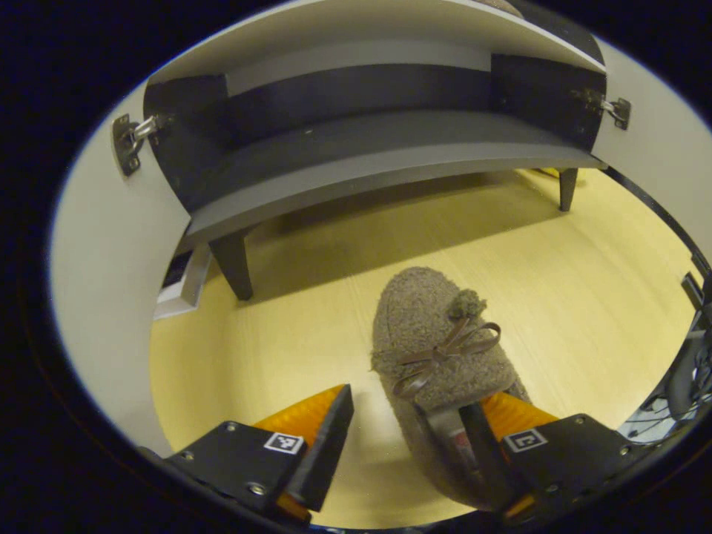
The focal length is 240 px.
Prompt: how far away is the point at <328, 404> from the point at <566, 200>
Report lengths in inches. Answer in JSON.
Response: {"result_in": 16.0}

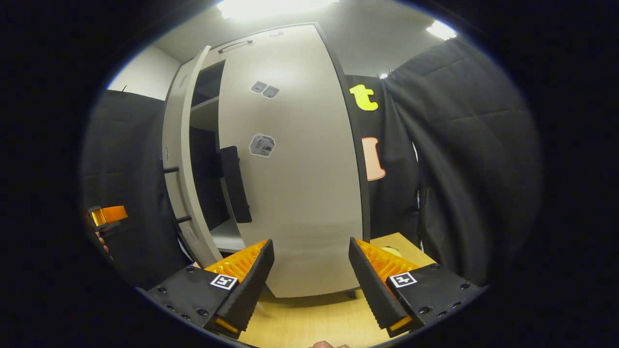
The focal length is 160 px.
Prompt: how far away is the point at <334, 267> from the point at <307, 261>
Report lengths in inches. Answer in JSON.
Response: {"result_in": 2.4}

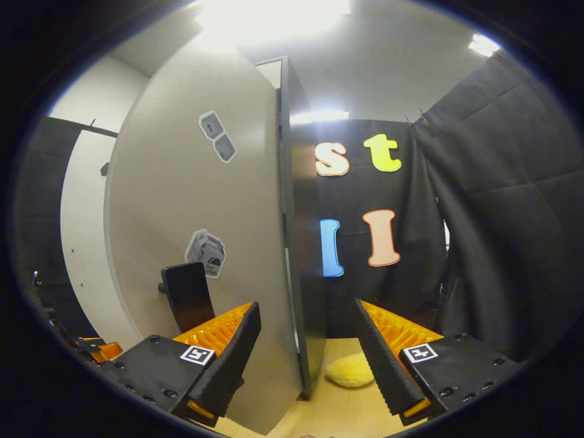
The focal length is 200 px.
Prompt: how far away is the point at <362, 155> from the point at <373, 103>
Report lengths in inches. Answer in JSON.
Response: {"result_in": 20.5}

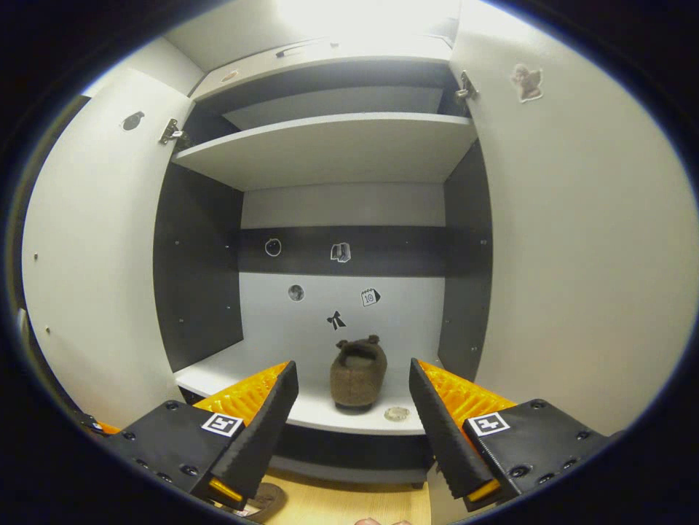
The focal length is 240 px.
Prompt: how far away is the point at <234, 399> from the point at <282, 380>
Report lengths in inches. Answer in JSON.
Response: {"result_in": 1.3}

